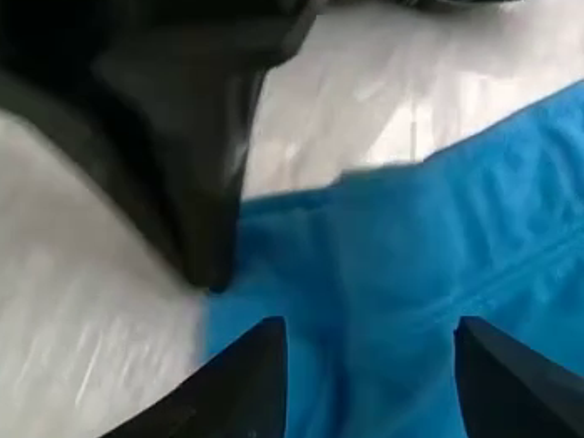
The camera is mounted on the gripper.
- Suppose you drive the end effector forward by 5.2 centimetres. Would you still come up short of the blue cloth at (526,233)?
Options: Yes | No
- No
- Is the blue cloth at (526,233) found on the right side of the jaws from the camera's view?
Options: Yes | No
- Yes
